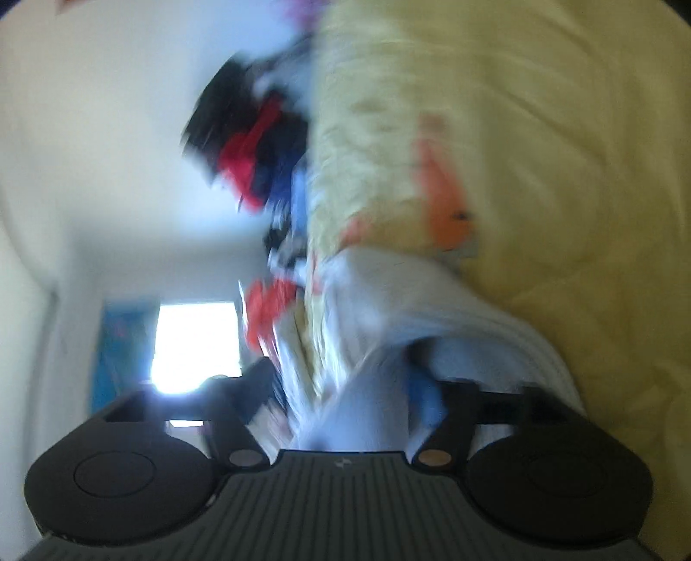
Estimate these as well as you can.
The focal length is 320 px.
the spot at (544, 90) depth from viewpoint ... 3.2 inches
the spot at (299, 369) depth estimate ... 31.5 inches
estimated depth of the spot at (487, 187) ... 5.1 inches
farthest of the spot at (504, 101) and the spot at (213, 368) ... the spot at (213, 368)
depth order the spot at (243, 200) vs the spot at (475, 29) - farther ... the spot at (243, 200)
